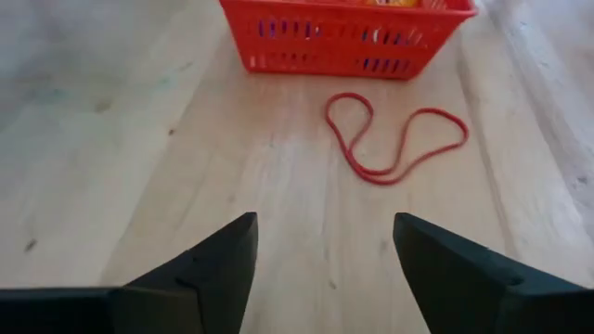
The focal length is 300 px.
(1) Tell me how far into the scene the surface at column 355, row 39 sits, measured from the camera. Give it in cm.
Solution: The camera is 18.7 centimeters from the surface at column 355, row 39.
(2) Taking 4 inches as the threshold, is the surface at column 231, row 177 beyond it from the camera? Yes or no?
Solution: Yes.
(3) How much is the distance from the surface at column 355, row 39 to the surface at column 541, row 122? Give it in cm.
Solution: About 14.5 centimeters.
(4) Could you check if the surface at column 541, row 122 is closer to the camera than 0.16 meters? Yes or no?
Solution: No.
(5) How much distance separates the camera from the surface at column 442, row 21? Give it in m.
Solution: The depth is 0.174 meters.
